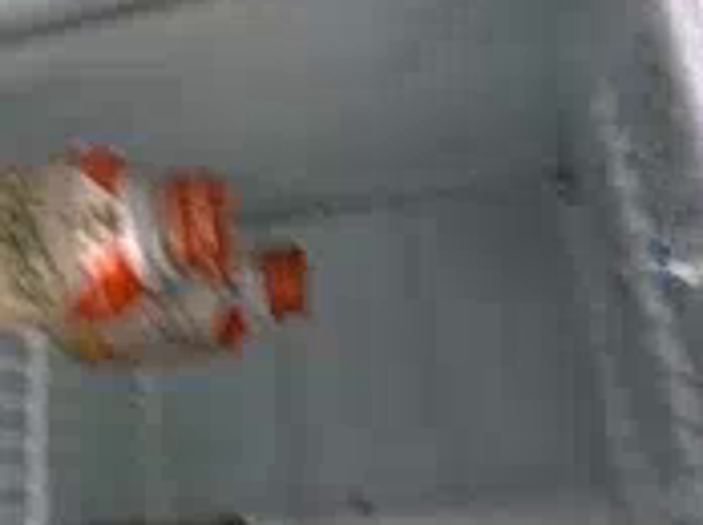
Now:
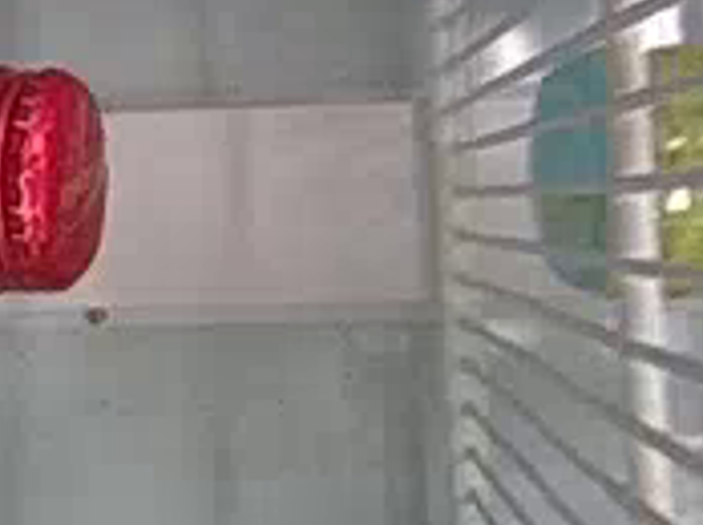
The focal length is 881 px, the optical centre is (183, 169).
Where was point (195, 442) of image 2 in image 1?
out of view
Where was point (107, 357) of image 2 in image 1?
out of view
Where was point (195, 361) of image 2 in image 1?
out of view
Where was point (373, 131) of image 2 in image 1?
out of view
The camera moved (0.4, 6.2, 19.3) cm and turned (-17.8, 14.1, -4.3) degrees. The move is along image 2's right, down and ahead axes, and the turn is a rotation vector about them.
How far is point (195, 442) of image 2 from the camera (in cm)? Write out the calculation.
Same point in image 1: out of view, so can't triangulate
Estimated depth ~ 37.8 cm
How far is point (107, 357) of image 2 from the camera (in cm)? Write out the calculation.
Same point in image 1: out of view, so can't triangulate
Estimated depth ~ 38.1 cm
